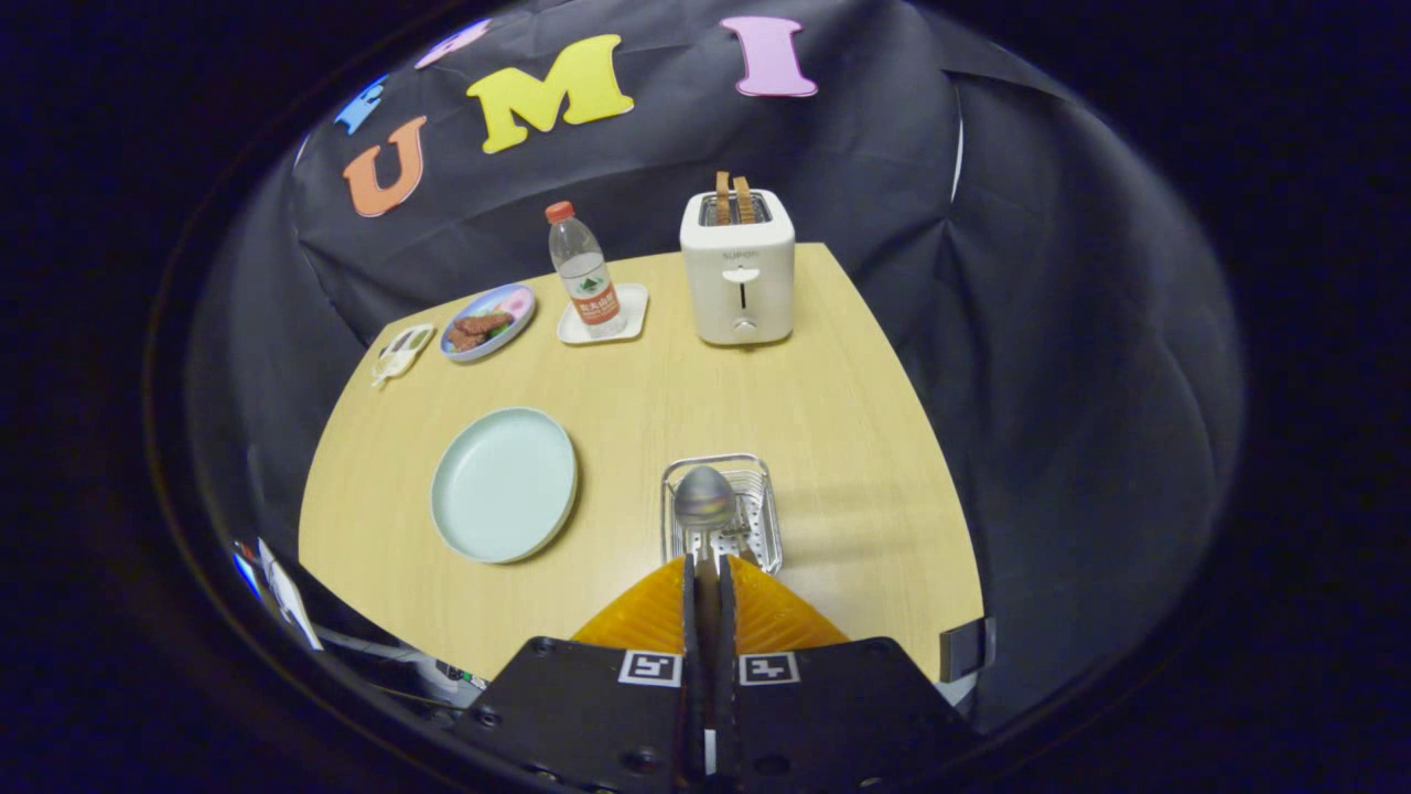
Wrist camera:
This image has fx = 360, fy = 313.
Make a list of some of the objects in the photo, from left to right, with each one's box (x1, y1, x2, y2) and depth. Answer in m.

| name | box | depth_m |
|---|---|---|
| light green plate | [431, 407, 578, 564] | 0.342 |
| plastic water bottle | [546, 201, 626, 339] | 0.364 |
| white plastic object | [557, 283, 649, 345] | 0.534 |
| white toaster | [680, 189, 795, 345] | 0.335 |

